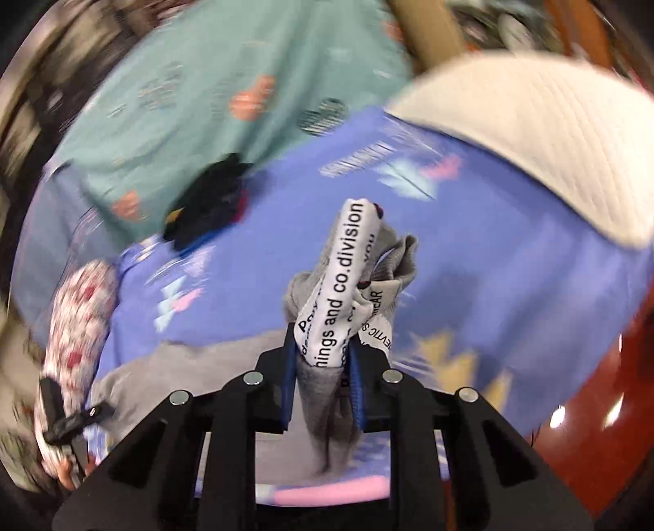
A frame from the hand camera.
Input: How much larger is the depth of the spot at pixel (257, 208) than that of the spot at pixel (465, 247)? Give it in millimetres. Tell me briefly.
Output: About 320 mm.
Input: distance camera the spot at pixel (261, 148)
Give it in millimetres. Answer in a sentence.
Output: It's 714 mm away.
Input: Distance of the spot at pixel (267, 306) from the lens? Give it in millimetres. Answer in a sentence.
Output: That's 366 mm.
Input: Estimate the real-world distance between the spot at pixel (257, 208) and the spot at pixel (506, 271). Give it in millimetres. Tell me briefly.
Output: Somewhere around 537 mm.
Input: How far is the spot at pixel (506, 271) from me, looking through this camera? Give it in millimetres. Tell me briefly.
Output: Looks like 215 mm.
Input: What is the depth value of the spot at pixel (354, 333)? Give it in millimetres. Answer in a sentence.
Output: Its depth is about 101 mm.
